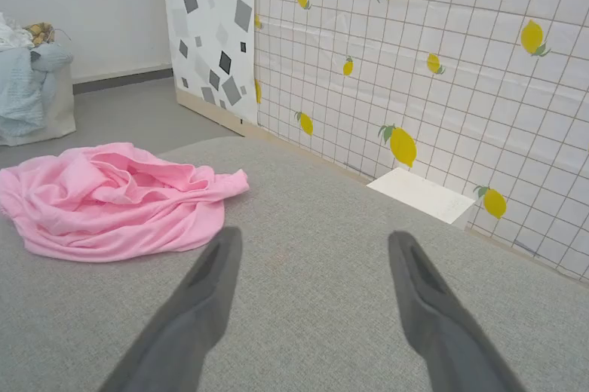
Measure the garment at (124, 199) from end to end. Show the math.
Actual span ≈ 21.1 cm
Edge pixels: (8, 216), (247, 183)
Apparent span = sqrt((247 - 8)^2 + (216 - 183)^2) = 241 px
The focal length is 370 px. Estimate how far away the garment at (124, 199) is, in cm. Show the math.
Depth = focal length * actual span / apparent span = 370 * 21.1 / 241 = 32.4 cm
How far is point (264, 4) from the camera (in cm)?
99.5
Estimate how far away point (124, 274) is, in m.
0.29
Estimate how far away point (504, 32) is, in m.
0.64
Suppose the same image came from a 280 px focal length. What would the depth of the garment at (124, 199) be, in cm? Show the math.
Depth = focal length * actual span / apparent span = 280 * 21.1 / 241 = 24.5 cm
